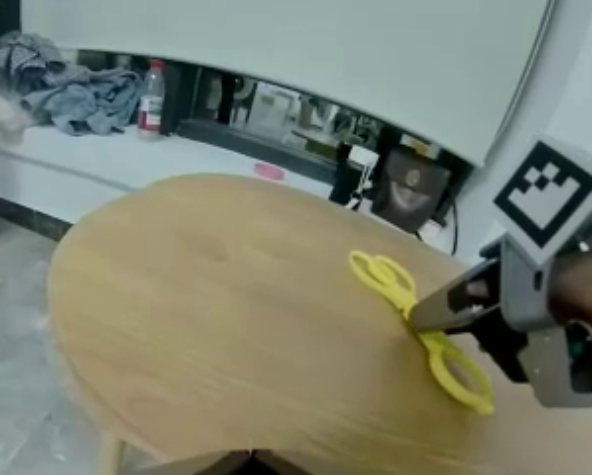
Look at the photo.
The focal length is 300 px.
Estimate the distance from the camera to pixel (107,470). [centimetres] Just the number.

27.7

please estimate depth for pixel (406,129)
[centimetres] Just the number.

74.9

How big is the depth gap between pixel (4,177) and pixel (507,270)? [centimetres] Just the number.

60.5

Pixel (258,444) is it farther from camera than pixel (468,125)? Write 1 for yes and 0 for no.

0

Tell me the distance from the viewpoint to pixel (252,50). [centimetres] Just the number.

75.9

